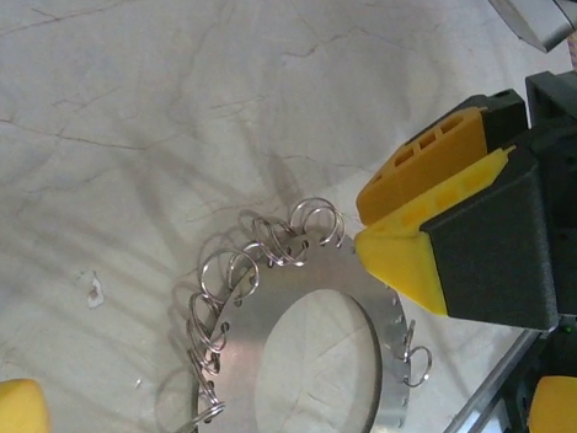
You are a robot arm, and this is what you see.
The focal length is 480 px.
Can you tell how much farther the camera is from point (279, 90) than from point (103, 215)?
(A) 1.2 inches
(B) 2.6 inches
B
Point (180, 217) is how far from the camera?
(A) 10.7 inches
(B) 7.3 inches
B
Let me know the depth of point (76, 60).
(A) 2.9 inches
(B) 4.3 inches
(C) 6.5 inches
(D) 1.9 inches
C
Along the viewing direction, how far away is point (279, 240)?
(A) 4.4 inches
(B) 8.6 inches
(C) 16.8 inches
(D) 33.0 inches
B
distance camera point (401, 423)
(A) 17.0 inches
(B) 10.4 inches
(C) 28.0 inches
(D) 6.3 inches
B
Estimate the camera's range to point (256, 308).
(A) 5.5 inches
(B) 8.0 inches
B
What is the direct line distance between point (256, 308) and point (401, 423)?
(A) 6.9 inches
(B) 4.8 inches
B
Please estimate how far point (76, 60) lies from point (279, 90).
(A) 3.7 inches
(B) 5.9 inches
A
